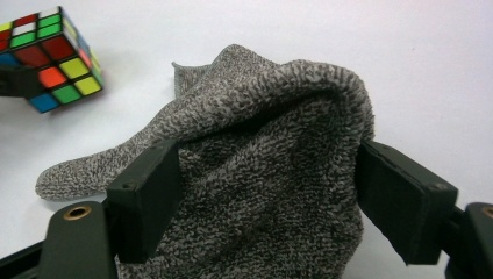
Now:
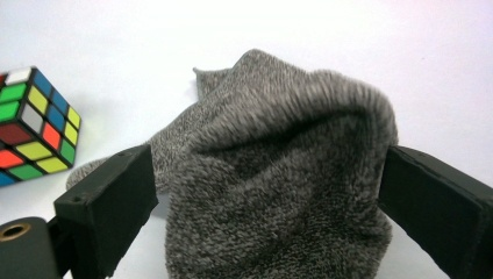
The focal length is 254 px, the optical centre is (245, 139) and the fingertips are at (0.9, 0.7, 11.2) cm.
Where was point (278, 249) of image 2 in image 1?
[242, 245]
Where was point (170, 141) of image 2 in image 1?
[139, 137]
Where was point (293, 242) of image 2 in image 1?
[259, 239]
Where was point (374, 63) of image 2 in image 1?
[360, 54]
